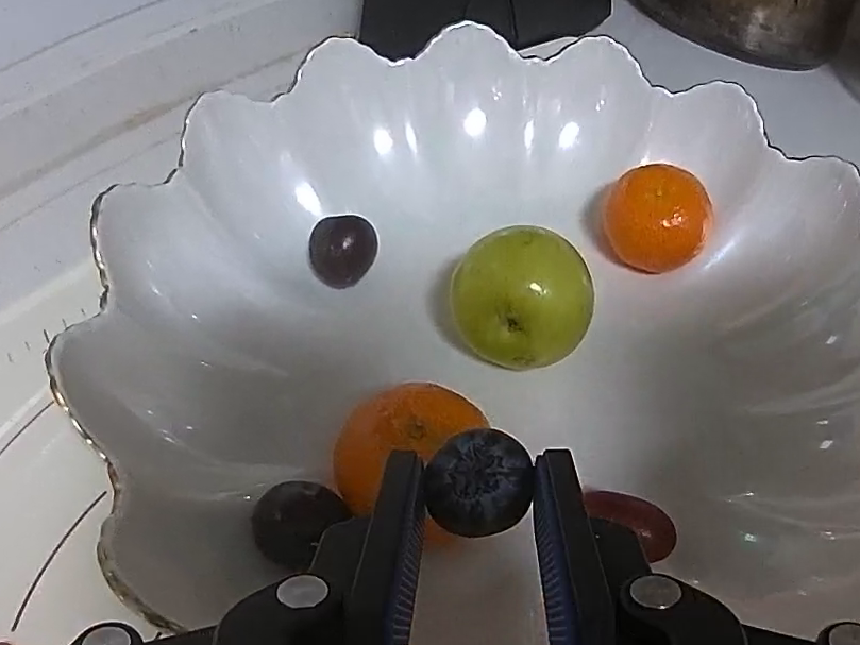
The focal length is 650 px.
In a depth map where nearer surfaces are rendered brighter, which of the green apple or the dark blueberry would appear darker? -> the green apple
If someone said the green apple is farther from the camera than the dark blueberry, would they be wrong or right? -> right
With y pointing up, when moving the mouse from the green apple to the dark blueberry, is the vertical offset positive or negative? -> negative
